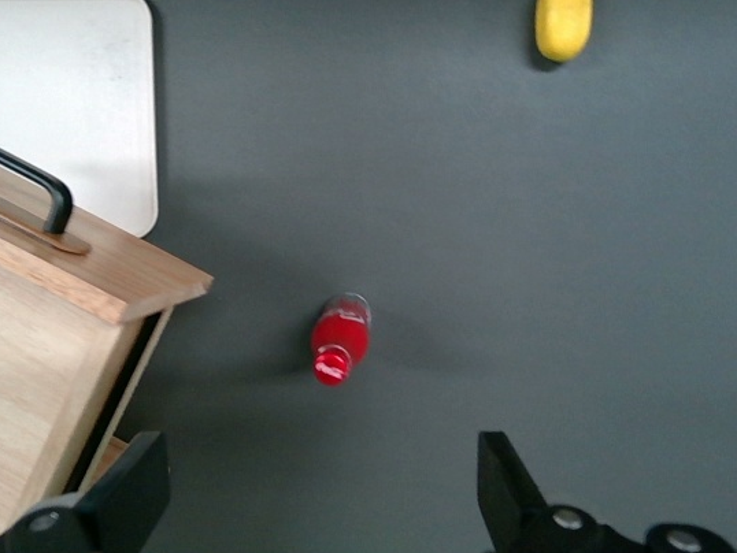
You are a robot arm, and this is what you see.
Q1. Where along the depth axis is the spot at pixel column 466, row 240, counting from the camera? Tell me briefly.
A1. Close to 58.8 centimeters.

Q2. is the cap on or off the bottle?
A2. The cap is on.

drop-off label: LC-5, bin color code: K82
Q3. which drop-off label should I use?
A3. The drop-off label is LC-5.

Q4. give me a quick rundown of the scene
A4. A gray surface holds a small bottle of red liquid near the middle and a rounded yellow object at the top edge. On the left there's a light wooden box-like item with a black handle, next to a flat white panel. Black gripper fingers show at the bottom corners.

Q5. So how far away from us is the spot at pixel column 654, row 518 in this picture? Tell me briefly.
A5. 64.0 centimeters.

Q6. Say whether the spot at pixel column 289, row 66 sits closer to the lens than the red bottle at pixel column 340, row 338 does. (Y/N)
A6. N

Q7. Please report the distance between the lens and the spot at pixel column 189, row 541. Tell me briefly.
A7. Close to 65.3 centimeters.

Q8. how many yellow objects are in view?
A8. There is one yellow object.

